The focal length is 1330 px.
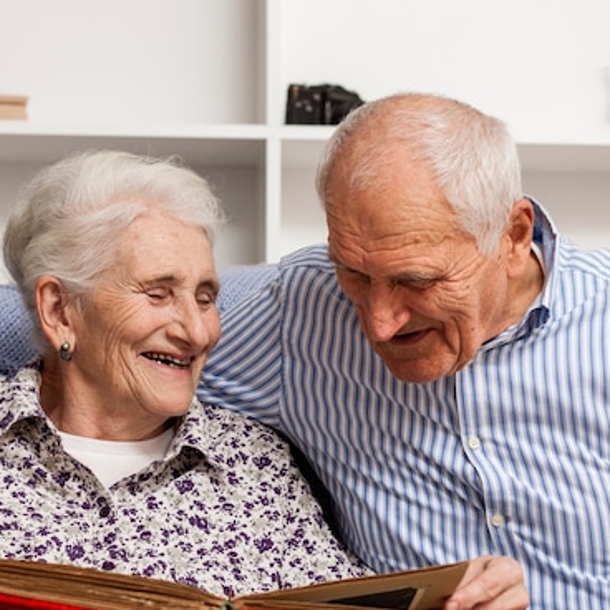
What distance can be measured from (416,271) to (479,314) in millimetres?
121

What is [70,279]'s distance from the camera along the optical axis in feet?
5.35

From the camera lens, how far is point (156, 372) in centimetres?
160

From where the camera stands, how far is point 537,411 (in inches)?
62.9

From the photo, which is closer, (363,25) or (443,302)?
(443,302)

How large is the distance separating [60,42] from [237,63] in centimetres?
37

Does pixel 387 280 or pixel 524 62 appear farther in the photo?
pixel 524 62

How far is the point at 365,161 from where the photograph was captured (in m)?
1.49

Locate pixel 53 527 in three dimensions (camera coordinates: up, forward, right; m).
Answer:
(-0.25, 1.49, -0.29)

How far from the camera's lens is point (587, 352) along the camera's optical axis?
159 cm

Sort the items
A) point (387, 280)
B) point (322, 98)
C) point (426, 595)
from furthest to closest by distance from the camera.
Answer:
point (322, 98), point (387, 280), point (426, 595)

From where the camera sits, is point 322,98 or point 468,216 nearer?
point 468,216

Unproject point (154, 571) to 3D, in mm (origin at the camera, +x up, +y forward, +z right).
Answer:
(-303, 1492, -171)

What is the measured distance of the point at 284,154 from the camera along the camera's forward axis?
263 centimetres

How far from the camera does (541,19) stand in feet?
9.28

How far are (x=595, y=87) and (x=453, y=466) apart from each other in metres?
1.46

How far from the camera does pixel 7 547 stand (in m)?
1.46

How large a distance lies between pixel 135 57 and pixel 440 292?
1446 millimetres

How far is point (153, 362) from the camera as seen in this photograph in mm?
1613

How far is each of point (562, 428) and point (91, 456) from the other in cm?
57

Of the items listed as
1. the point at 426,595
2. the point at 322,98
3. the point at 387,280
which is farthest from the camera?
the point at 322,98

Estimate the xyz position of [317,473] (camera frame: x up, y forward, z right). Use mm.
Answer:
(-219, 1720, 16)

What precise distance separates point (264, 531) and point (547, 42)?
1585 millimetres
